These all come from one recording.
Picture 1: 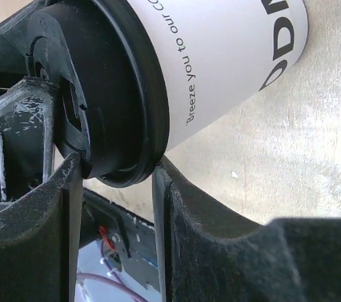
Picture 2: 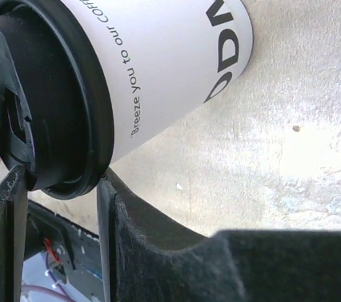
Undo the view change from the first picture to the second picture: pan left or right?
left

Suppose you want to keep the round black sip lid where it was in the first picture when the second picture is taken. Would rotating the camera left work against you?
no

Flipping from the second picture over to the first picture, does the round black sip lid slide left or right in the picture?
right

